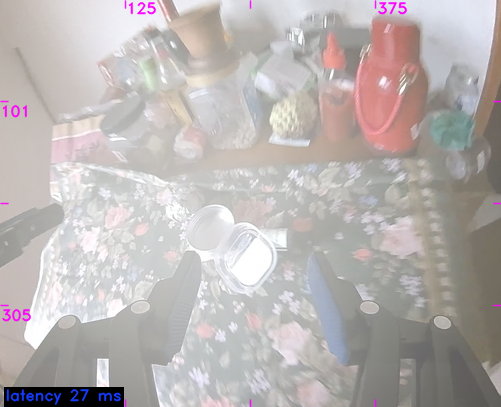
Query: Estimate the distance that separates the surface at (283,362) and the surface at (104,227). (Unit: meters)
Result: 0.387
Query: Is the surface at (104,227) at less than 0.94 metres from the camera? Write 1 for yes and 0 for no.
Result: 1
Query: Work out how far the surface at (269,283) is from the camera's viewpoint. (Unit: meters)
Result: 0.292
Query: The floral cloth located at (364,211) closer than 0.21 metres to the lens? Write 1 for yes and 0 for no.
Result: 0
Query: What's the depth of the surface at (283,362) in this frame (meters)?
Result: 0.235
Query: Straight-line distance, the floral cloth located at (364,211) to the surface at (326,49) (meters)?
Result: 0.225
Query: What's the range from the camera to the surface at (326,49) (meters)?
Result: 0.294
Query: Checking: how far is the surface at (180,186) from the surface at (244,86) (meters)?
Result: 0.181
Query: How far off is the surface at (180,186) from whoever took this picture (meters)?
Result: 0.377
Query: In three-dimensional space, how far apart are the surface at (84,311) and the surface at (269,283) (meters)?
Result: 0.317
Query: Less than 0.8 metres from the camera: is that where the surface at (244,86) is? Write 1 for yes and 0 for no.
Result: 1
